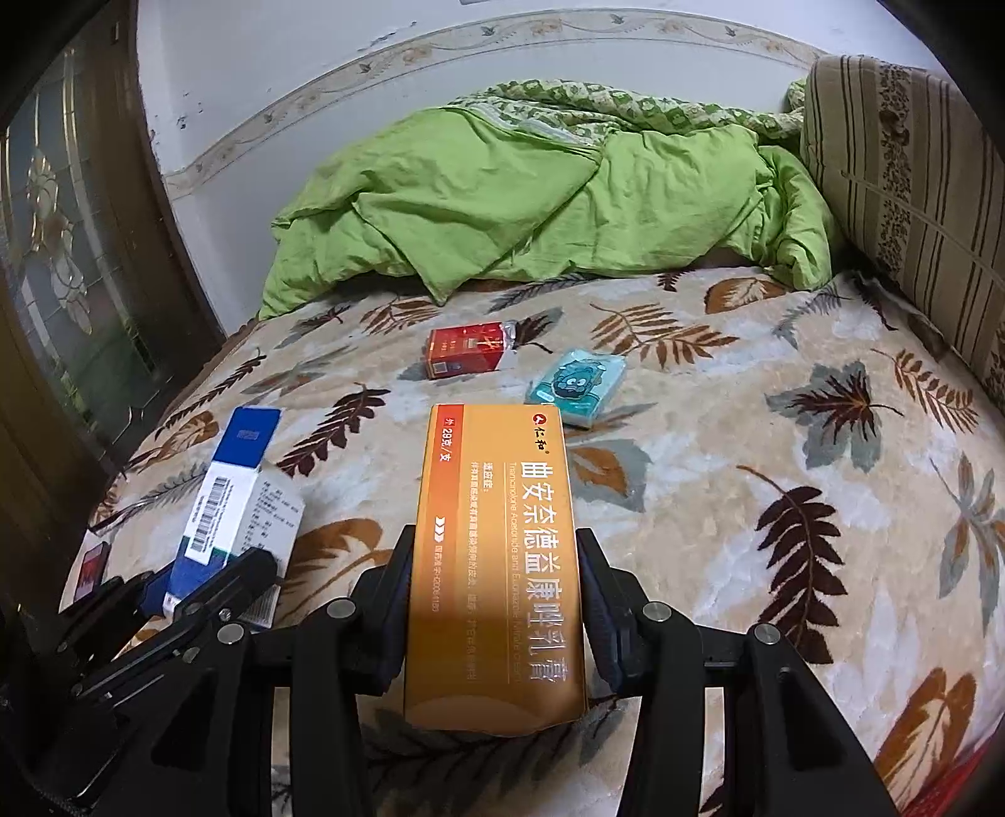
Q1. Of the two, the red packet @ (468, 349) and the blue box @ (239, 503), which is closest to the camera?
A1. blue box

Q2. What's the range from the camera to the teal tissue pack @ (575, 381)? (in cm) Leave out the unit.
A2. 29.4

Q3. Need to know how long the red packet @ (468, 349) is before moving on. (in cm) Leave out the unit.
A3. 8.9

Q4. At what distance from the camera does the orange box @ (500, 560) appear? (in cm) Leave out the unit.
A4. 9.6

